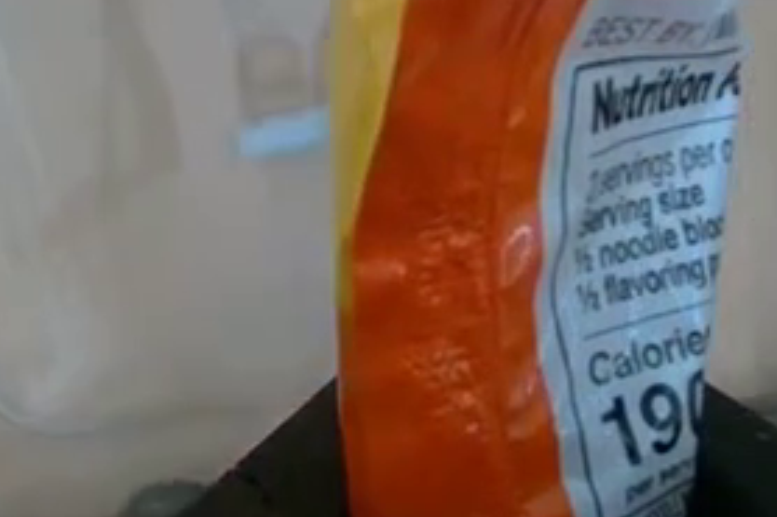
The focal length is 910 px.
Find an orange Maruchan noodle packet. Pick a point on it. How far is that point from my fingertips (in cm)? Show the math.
Where the fingertips would meet: pixel (490, 387), depth ≈ 10.9 cm
Orange Maruchan noodle packet: pixel (538, 46), depth ≈ 6.7 cm
Ahead = object depth - fingertip depth = 6.7 - 10.9 = -4.2 cm
Right of the fingertips ≈ -0.1 cm
Down from the fingertips ≈ -3.2 cm
Straight-line distance = √(ahead² + right² + down²) = √((-4.2)² + (-0.1)² + (-3.2)²) = 5.3 cm
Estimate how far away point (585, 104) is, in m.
0.068
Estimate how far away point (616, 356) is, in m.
0.071
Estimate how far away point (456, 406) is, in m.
0.068
